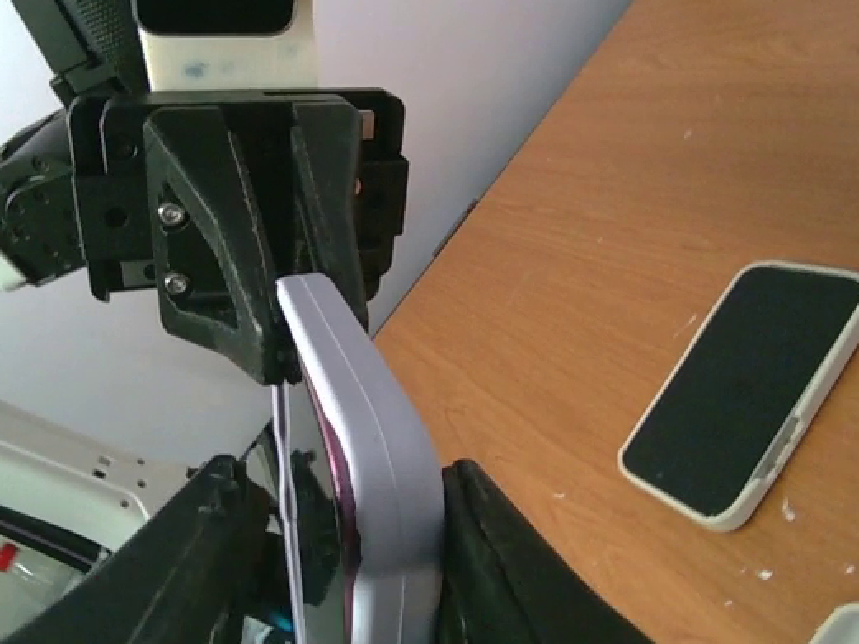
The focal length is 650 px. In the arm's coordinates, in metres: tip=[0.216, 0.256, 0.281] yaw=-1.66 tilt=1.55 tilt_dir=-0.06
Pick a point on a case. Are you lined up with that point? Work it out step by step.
Case: at (378, 429)
Where the gripper would land if lowered vertically: below the image
Error right in the image ≈ 0.015 m
Error up in the image ≈ -0.007 m, after correcting for the viewing angle (in raw pixels, the point is above the landing spot)
Image right, in the arm's axes = (cos(yaw), sin(yaw)) = (cos(-1.66), sin(-1.66)) = (-0.089, -0.996)
Image up, in the arm's axes = (-sin(yaw), cos(yaw)) = (0.996, -0.089)
Move = error right · image right + error up · image up = 0.015 · (-0.089, -0.996) + (-0.007) · (0.996, -0.089) = (-0.008, -0.014) m
New position = tip + move = (0.216, 0.256) + (-0.008, -0.014) = (0.208, 0.242) m
Length of the move = √((-0.008)² + (-0.014)²) = 0.016 m
Lined up (within 0.02 m)? 0.016 < 0.02, so yes
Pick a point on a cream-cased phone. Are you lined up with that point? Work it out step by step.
Cream-cased phone: at (741, 387)
Where the gripper would land if lowered vertically: below the image
Error right in the image ≈ 0.032 m
Error up in the image ≈ 0.198 m
Image right, in the arm's axes = (cos(yaw), sin(yaw)) = (cos(-1.66), sin(-1.66)) = (-0.089, -0.996)
Image up, in the arm's axes = (-sin(yaw), cos(yaw)) = (0.996, -0.089)
Move = error right · image right + error up · image up = 0.032 · (-0.089, -0.996) + 0.198 · (0.996, -0.089) = (0.194, -0.049) m
New position = tip + move = (0.216, 0.256) + (0.194, -0.049) = (0.410, 0.207) m
Length of the move = √(0.194² + (-0.049)²) = 0.200 m
Lined up (within 0.02 m)? 0.200 ≥ 0.02, so no
